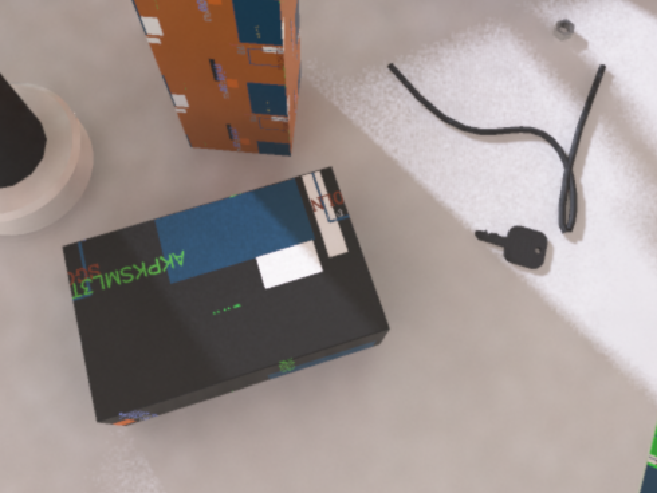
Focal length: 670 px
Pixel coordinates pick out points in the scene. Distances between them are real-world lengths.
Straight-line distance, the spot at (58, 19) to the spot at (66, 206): one hundred fifty-nine millimetres.
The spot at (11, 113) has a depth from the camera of three hundred seventy-three millimetres.
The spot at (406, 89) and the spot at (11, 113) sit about two hundred sixty-four millimetres from each other.
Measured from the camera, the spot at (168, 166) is four hundred fifty-nine millimetres away.
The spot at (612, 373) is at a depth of four hundred twenty-eight millimetres.
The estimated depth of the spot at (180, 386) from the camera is three hundred fifty-nine millimetres.
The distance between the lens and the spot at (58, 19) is four hundred ninety-one millimetres.
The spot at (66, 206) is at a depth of four hundred thirty-eight millimetres.
